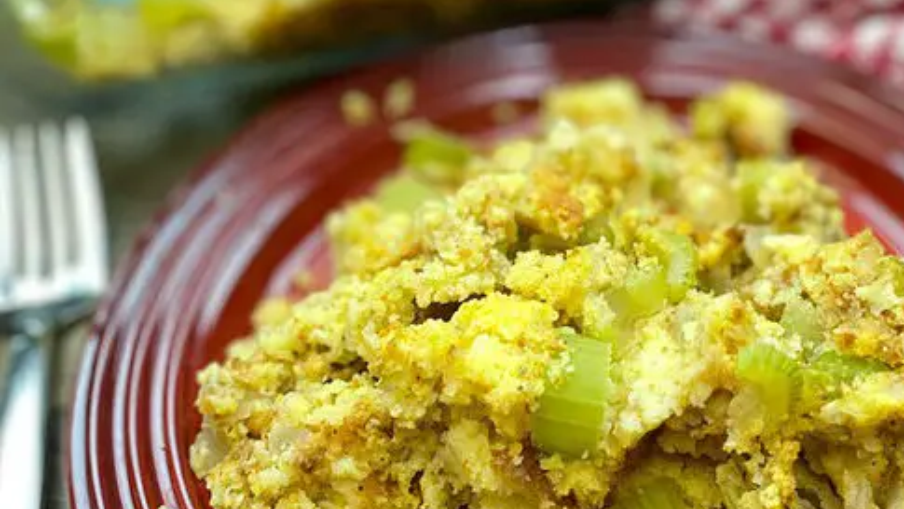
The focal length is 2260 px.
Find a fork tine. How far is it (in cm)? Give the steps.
Pixel: (86, 204)
Opposite edges: (75, 118), (97, 288)
Size in pixels = sqrt((97 - 75)^2 + (288 - 118)^2) = 171 px
Actual size ≈ 3.4 cm
Distance from the camera = focal length * actual size / size in pixels = 2260 * 3.4 / 171 = 44.9 cm
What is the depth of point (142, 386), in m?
0.392
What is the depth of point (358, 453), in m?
0.362
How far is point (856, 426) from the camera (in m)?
0.352
